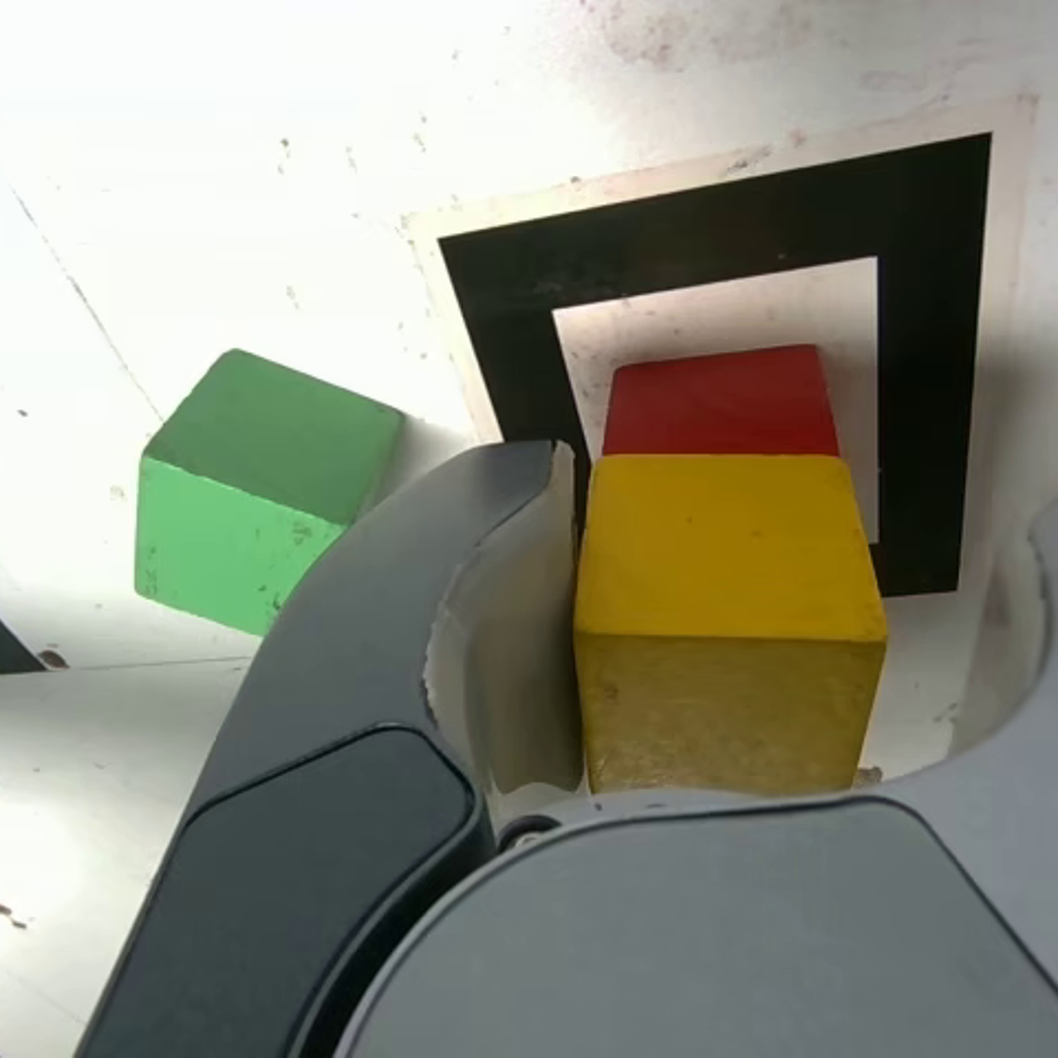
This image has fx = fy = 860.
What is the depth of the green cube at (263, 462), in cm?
18.0
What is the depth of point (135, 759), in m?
0.298
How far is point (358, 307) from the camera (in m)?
0.175
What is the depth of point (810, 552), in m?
0.120
